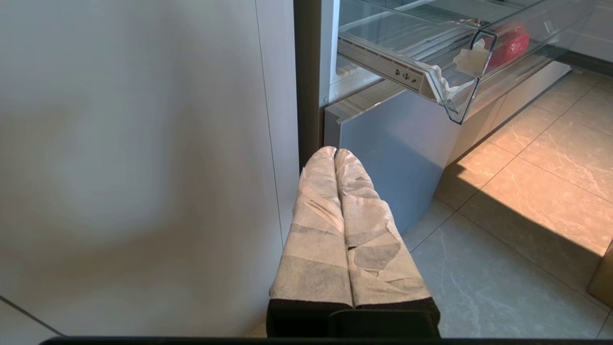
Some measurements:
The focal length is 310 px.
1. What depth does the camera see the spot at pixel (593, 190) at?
Maybe 1.526 meters.
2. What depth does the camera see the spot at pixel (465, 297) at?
Maybe 1.149 meters.
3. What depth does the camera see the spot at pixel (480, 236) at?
Maybe 1.335 meters.
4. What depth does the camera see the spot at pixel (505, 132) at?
Maybe 1.831 meters.
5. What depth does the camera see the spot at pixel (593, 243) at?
Maybe 1.315 meters.
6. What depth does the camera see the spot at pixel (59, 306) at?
Maybe 0.506 meters.
